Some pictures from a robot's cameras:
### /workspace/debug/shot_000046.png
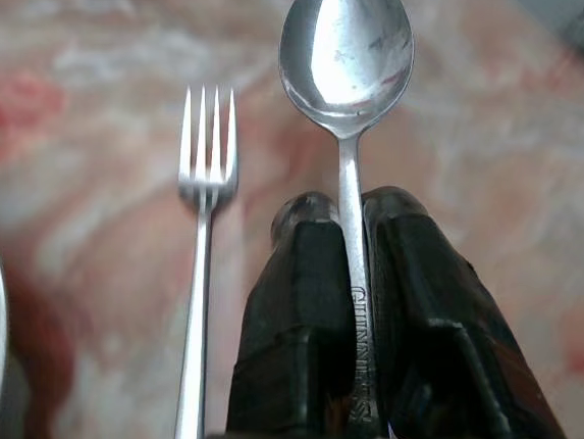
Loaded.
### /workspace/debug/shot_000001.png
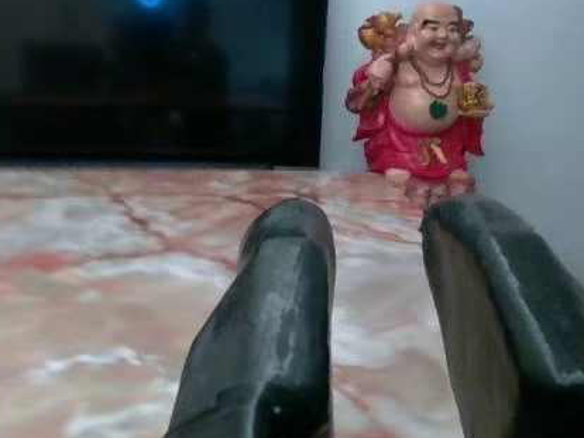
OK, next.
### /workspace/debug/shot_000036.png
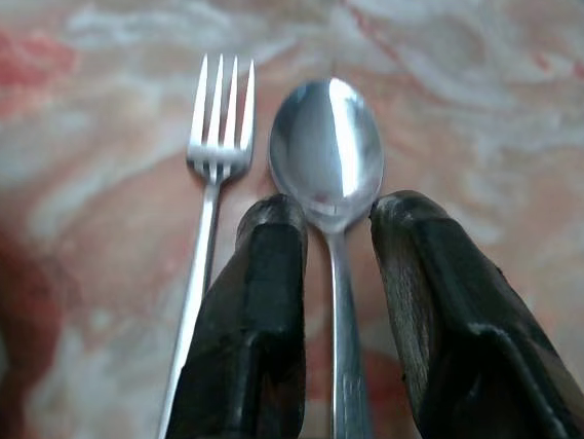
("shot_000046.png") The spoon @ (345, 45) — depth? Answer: Somewhere near 12.1 cm.
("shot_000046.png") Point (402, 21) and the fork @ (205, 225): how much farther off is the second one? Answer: The fork @ (205, 225) is farther by 4.0 cm.
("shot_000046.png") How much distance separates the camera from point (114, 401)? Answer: Estimated at 12.2 cm.
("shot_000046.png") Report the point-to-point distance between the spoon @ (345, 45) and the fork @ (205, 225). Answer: 8.3 cm or so.
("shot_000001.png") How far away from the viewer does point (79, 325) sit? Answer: Close to 41.8 cm.
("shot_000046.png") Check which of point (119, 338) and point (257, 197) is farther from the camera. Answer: Point (257, 197) lies farther out.
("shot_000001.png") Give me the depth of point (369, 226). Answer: Point (369, 226) sits about 68.0 cm away.
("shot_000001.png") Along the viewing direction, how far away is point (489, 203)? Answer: About 8.6 cm.
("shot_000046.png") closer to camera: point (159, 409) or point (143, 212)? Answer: Point (159, 409), by the look of it.
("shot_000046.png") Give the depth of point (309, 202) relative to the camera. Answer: 8.9 cm, roughly.
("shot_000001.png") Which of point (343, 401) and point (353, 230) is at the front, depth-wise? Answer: Closer: point (343, 401)
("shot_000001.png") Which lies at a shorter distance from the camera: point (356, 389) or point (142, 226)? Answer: Pretty sure it's point (356, 389).
